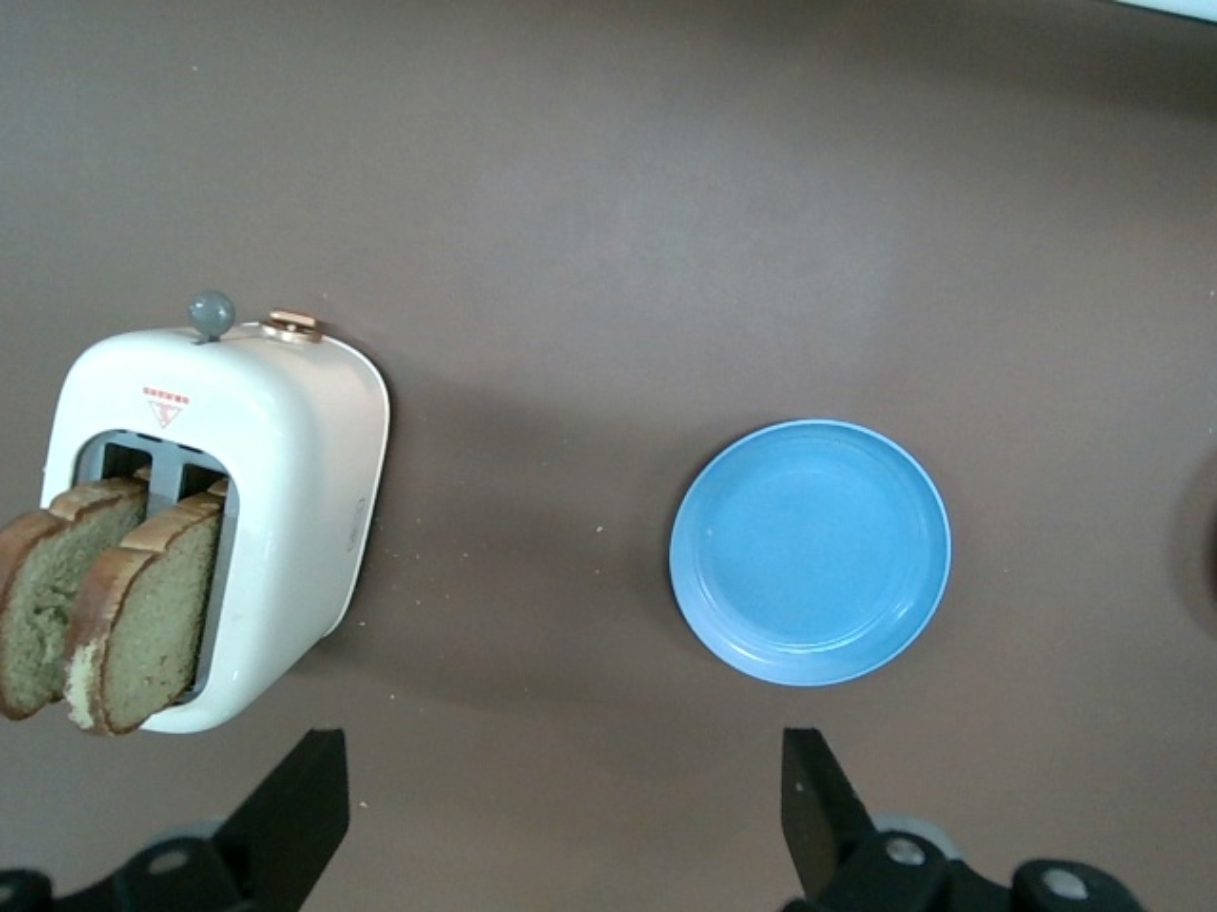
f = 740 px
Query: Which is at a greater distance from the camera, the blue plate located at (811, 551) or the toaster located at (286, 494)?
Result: Farther: the blue plate
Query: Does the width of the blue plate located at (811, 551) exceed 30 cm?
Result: No
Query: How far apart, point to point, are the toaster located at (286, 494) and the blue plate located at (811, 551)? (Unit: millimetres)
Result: It's about 359 mm.
